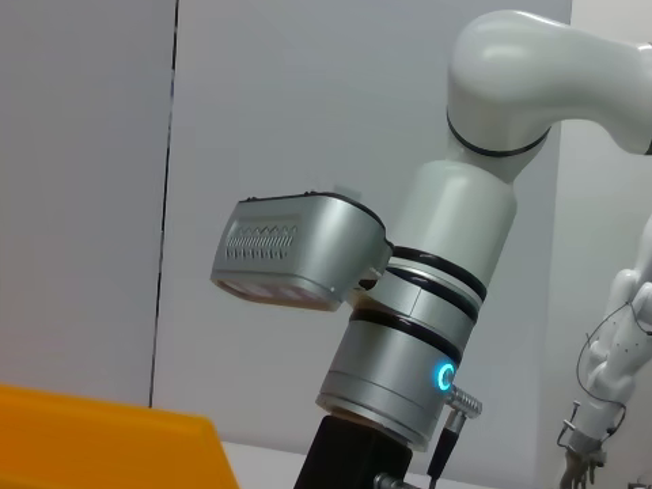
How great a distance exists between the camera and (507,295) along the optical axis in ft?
2.63

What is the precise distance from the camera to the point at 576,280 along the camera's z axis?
2419 millimetres

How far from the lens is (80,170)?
730mm

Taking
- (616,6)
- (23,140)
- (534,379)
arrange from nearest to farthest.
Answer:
(23,140), (534,379), (616,6)

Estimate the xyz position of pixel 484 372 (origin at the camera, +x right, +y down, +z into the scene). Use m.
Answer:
(0.153, 0.124, 0.811)

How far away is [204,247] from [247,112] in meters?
0.15

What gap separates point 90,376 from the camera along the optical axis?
0.78m

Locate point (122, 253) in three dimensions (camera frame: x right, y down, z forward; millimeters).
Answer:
(-200, 9, 814)

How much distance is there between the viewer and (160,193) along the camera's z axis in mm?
877

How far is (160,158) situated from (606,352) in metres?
1.38

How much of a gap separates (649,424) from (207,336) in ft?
5.71

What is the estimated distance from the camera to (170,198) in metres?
0.88

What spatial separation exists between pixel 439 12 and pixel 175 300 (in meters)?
0.40

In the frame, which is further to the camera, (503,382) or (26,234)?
(503,382)

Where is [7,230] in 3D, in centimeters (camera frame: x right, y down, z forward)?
(-24.7, -1.1, 64.3)

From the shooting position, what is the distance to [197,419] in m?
0.52

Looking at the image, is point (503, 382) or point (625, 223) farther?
point (625, 223)

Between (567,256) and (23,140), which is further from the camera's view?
(567,256)

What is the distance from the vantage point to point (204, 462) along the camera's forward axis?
0.51m

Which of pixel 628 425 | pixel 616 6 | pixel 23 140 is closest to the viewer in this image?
pixel 23 140

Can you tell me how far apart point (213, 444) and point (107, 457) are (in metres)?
0.07

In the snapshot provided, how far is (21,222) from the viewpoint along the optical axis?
659 mm

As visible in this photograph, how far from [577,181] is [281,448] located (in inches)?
69.48
